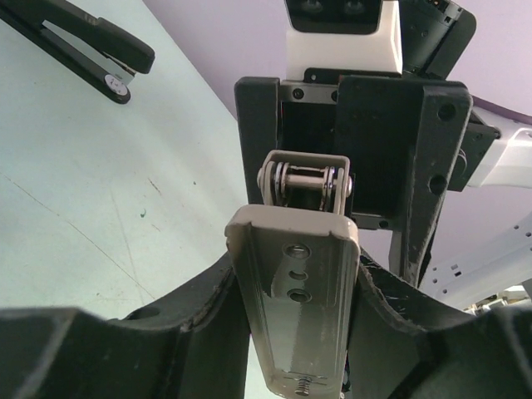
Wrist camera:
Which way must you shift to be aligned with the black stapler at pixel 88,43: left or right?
Relative to the gripper, the black stapler at pixel 88,43 is on the left.
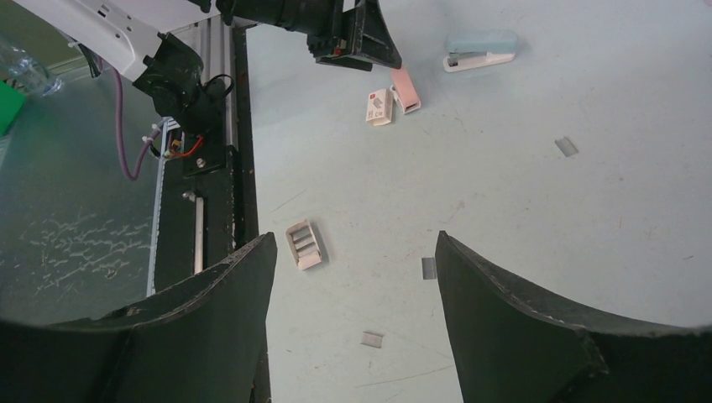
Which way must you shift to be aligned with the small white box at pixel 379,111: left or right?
Relative to the gripper, the small white box at pixel 379,111 is on the right.
